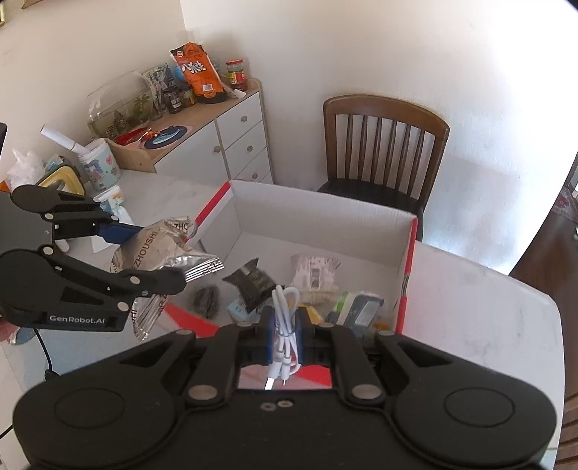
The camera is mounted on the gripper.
What is the depth value of point (234, 221) (inches)?
about 16.8 inches
What is the depth value of point (141, 468) (inches)?
about 1.2 inches
What is the depth value of point (95, 104) (inches)?
about 24.4 inches
What is the depth value of point (383, 90) (inches)?
about 30.9 inches
What is the depth value of point (320, 276) (inches)?
about 12.9 inches
What is the depth value of point (316, 94) (inches)?
about 35.0 inches
